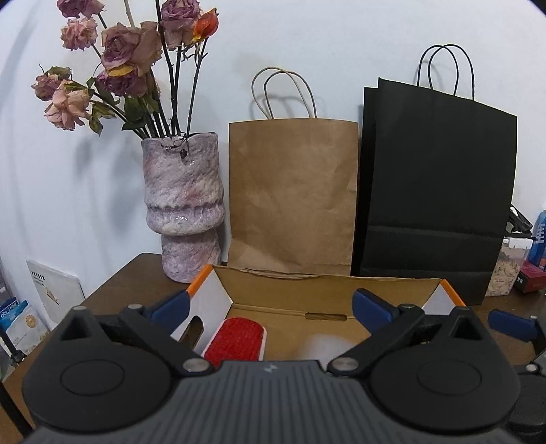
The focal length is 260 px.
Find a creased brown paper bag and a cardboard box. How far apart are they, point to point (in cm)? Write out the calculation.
Creased brown paper bag: at (292, 170), depth ≈ 36.9 cm
Cardboard box: at (298, 309), depth ≈ 34.3 cm
Gap in the image plane ≈ 19.9 cm
Depth gap = 36.9 - 34.3 = 2.6 cm
Distance = √(gap in the image plane² + depth gap²) = √(19.9² + 2.6²) = 20.1 cm
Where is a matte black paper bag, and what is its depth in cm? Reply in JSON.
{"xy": [436, 173], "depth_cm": 28.9}
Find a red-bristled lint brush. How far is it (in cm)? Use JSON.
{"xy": [239, 338], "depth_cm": 24.0}
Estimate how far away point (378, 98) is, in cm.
27.7
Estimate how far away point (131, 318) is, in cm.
8.1
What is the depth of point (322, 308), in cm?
33.7
